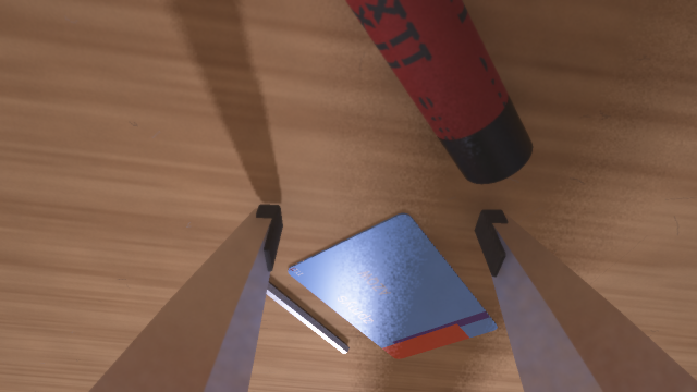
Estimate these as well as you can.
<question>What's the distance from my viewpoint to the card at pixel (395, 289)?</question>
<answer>139mm</answer>
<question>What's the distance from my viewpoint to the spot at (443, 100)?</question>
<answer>72mm</answer>
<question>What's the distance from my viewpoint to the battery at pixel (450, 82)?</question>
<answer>69mm</answer>
